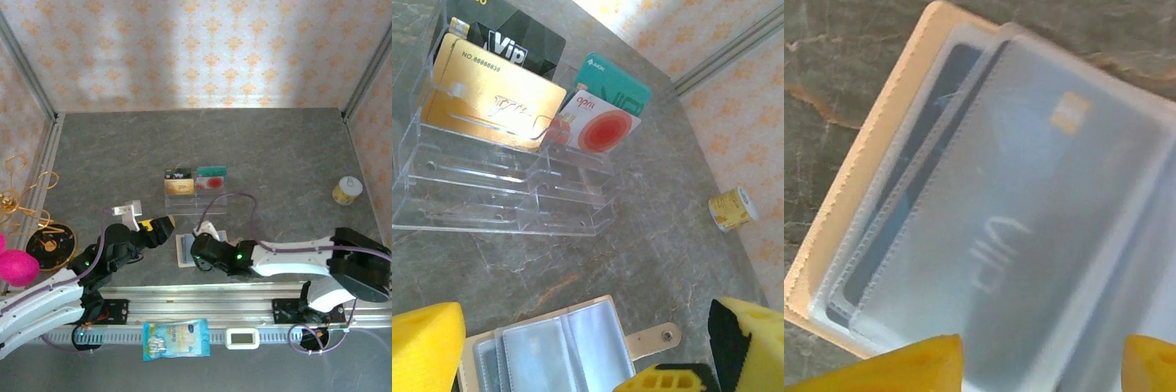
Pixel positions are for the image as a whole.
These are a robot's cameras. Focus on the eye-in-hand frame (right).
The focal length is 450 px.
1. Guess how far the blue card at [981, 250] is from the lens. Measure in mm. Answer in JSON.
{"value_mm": 123}
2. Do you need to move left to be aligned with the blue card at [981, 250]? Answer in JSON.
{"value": true}
